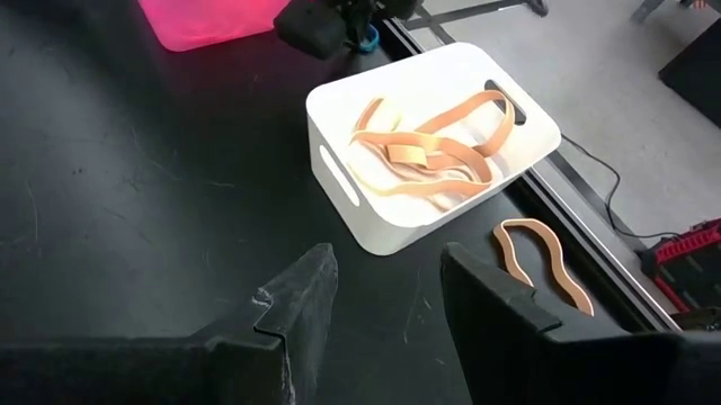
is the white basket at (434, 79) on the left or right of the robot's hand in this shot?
right
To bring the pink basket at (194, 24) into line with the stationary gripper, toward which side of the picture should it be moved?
right
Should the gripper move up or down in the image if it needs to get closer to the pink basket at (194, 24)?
up
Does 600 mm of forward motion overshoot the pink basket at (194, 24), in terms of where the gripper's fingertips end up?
yes
